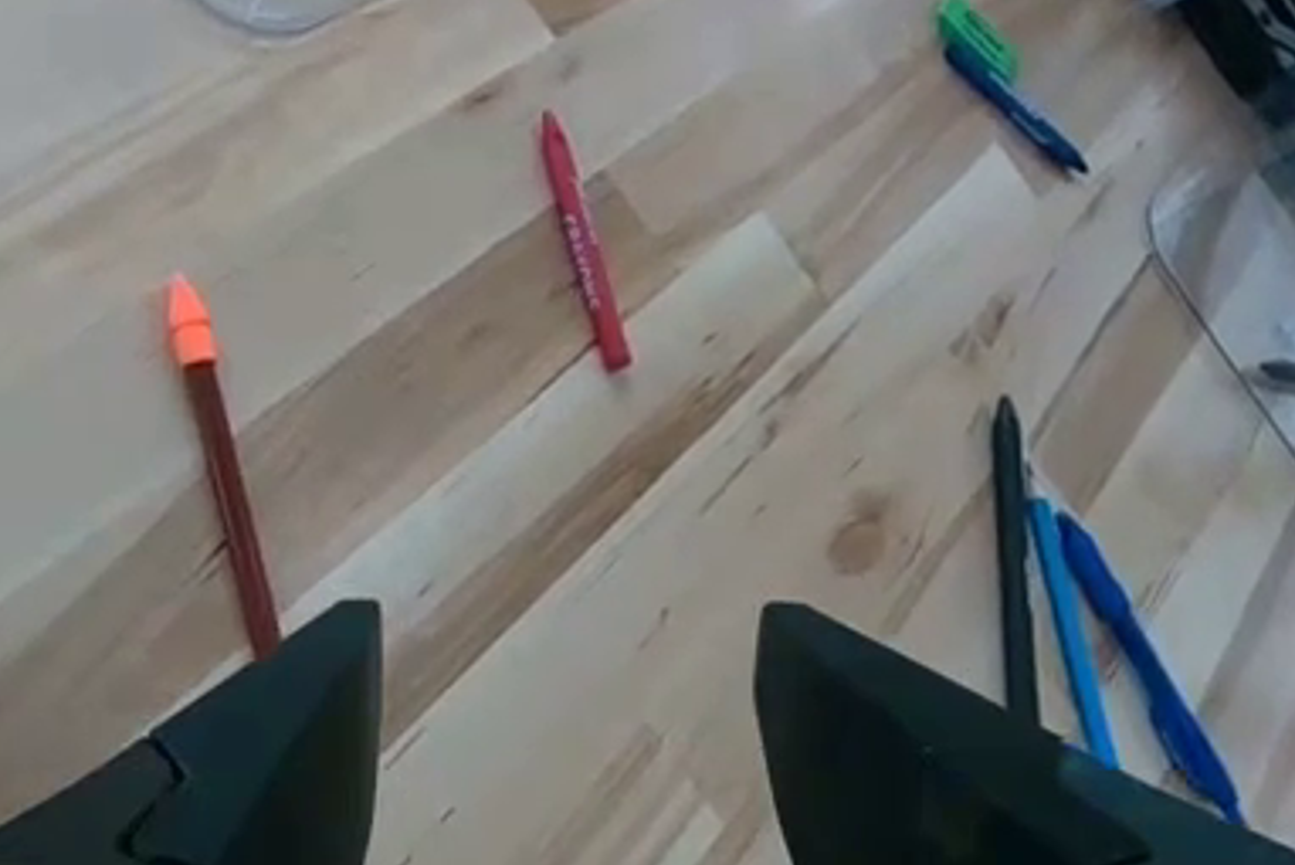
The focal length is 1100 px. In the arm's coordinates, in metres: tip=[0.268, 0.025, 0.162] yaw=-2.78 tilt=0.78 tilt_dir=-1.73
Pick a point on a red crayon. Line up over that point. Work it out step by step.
Red crayon: at (591, 273)
Going straight down, the gripper lands at: (201, 754)
Gap right in the picture ≈ 0.108 m
Gap up in the picture ≈ 0.150 m
Picture right, in the arm's axes = (cos(yaw), sin(yaw)) = (cos(-2.78), sin(-2.78)) = (-0.935, -0.354)
Picture up, in the arm's axes = (-sin(yaw), cos(yaw)) = (0.354, -0.935)
Move = gap right · picture right + gap up · picture up = 0.108 · (-0.935, -0.354) + 0.150 · (0.354, -0.935) = (-0.048, -0.178) m
Goal = tip + move = (0.268, 0.025) + (-0.048, -0.178) = (0.220, -0.153) m
Length of the move = √((-0.048)² + (-0.178)²) = 0.184 m
Lined up before moving (within 0.02 m)? 0.184 ≥ 0.02, so no
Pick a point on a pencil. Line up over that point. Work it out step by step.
Pencil: at (1018, 666)
Going straight down, the gripper lands at: (201, 754)
Gap right in the picture ≈ 0.286 m
Gap up in the picture ≈ 0.037 m
Picture right, in the arm's axes = (cos(yaw), sin(yaw)) = (cos(-2.78), sin(-2.78)) = (-0.935, -0.354)
Picture up, in the arm's axes = (-sin(yaw), cos(yaw)) = (0.354, -0.935)
Move = gap right · picture right + gap up · picture up = 0.286 · (-0.935, -0.354) + 0.037 · (0.354, -0.935) = (-0.254, -0.136) m
Goal = tip + move = (0.268, 0.025) + (-0.254, -0.136) = (0.014, -0.111) m
Length of the move = √((-0.254)² + (-0.136)²) = 0.288 m
Lined up before moving (within 0.02 m)? 0.288 ≥ 0.02, so no
